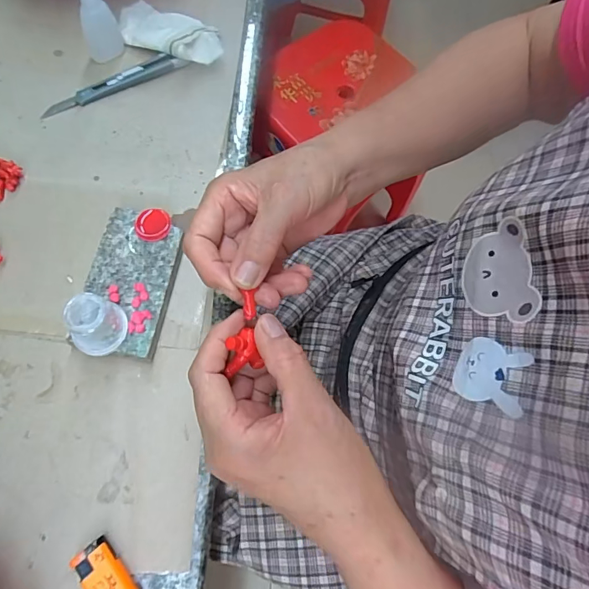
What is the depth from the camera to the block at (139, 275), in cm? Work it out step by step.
Opposite edges: (173, 224), (135, 358)
Actual span parallel to the image plane ~ 10.6 cm
Span in pixels = sqrt((173 - 135)**2 + (358 - 224)**2) = 139 px
Focal length ~ 420 px
Depth = focal length * actual span / span in pixels = 420 * 10.6 / 139 = 32.0 cm
